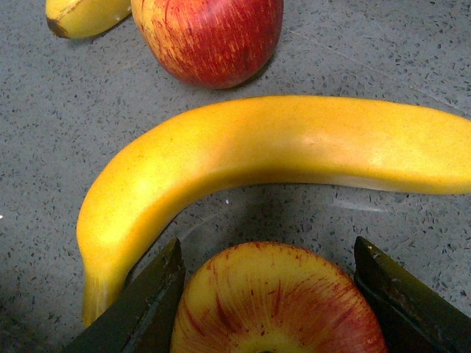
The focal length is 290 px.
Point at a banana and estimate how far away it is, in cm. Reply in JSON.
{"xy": [378, 145], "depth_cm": 11.1}
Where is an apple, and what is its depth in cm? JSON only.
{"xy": [213, 43], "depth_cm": 12.1}
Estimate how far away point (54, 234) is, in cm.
16.2
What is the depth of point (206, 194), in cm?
13.5
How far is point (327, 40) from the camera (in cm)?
17.0
